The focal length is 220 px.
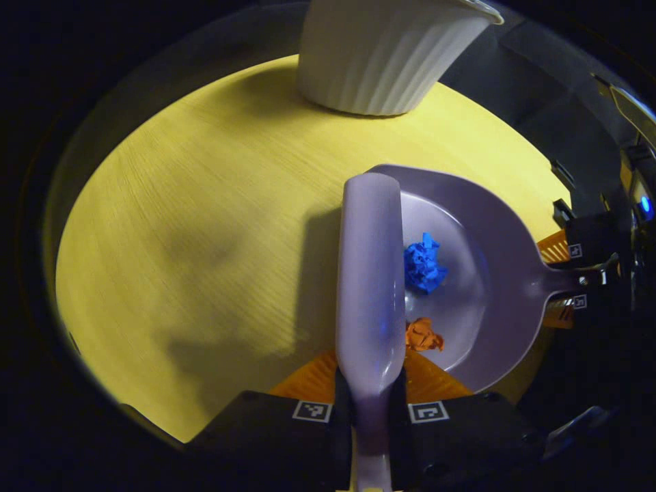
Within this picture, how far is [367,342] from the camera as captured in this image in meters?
0.10

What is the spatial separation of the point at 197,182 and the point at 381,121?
0.20 metres

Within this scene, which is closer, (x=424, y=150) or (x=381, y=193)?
(x=381, y=193)

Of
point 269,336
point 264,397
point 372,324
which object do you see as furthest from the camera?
point 269,336

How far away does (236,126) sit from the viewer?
20.2 centimetres

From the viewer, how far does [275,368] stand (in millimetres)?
137

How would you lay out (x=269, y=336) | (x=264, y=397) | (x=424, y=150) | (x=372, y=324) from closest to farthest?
(x=264, y=397) → (x=372, y=324) → (x=269, y=336) → (x=424, y=150)

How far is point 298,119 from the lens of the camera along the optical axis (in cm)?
20.2

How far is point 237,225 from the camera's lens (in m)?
0.17

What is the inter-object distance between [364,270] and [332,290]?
49 millimetres

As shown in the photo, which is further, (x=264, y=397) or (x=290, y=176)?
(x=290, y=176)

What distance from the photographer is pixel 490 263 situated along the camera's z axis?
0.496 feet

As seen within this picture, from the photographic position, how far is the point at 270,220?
170mm

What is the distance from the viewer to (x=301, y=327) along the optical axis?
0.15 m

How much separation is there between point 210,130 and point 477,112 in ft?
1.23

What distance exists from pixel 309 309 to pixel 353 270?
0.190 feet

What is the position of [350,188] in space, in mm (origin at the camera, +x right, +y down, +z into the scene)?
(14, -42, 136)

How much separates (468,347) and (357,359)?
11.2cm

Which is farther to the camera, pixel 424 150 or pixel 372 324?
pixel 424 150

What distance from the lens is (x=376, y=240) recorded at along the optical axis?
11.7cm

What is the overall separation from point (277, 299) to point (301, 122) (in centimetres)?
19.9

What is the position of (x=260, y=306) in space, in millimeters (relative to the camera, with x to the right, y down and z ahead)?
(-51, 50, 151)

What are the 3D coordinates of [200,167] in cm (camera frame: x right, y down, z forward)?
(-13.6, -9.0, 18.6)
